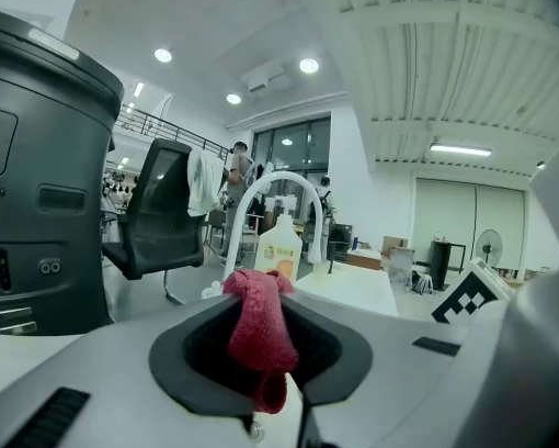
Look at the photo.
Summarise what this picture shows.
A wide-angle view from a gripper holding a reddish cloth in a bright, white-walled indoor workspace, with a white table, a bottle, a curved white tube, a black office chair and people in the background.

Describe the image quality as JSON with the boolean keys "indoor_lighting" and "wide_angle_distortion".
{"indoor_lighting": true, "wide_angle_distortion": true}

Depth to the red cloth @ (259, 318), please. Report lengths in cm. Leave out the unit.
8

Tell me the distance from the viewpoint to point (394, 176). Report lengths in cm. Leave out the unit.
398

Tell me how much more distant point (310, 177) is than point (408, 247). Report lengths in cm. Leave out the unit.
153

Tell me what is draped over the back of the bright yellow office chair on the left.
The office chair on the left is black, not yellow, and a white cloth or garment is draped over its back.

